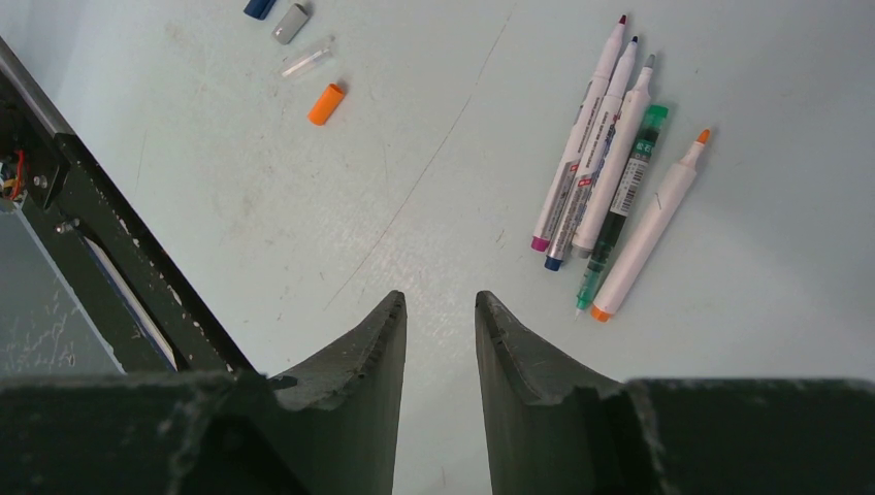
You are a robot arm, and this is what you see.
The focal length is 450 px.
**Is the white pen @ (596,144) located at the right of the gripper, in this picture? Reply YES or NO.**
YES

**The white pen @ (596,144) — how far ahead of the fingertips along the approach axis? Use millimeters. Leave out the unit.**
114

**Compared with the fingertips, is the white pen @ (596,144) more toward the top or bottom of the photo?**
top

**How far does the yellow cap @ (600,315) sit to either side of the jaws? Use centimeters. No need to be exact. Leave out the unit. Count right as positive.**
9

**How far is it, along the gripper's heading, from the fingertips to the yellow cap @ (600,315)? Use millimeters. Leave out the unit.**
46

